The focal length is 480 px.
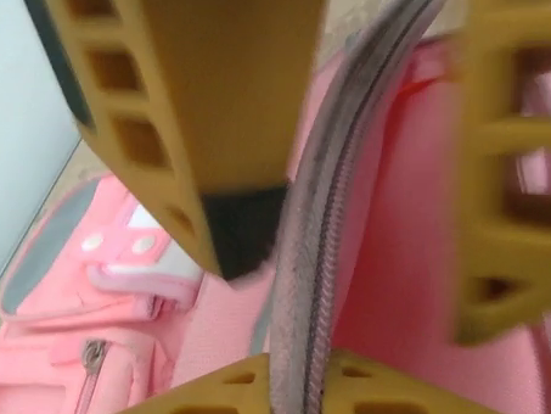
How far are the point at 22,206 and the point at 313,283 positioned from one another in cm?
66.2

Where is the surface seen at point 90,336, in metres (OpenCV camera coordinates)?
(-0.091, 0.063, 0.236)

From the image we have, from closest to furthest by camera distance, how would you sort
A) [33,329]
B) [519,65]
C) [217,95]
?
[519,65] → [217,95] → [33,329]

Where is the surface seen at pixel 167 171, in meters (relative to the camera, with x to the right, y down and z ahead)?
(-0.018, -0.006, 0.080)

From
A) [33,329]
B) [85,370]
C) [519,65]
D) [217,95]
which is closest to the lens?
[519,65]

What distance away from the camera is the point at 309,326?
7.2 cm

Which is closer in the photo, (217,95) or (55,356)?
(217,95)

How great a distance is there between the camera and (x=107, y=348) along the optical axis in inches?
8.73

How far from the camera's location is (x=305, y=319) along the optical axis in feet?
0.24

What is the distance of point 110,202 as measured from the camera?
30.6 centimetres

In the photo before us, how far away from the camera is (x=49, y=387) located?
0.23 meters

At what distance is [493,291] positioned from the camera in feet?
0.20

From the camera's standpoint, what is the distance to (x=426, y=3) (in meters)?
0.09

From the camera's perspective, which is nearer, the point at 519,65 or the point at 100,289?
the point at 519,65

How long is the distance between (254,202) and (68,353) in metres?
0.20

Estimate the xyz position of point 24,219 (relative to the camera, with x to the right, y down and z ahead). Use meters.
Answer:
(-0.334, 0.017, 0.640)

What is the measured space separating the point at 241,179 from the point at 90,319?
0.20m

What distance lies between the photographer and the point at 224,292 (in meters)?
0.21

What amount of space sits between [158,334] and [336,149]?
0.556 feet

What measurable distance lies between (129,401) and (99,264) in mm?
89

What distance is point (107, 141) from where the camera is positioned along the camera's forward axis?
8.1cm

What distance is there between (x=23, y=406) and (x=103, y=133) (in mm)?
212
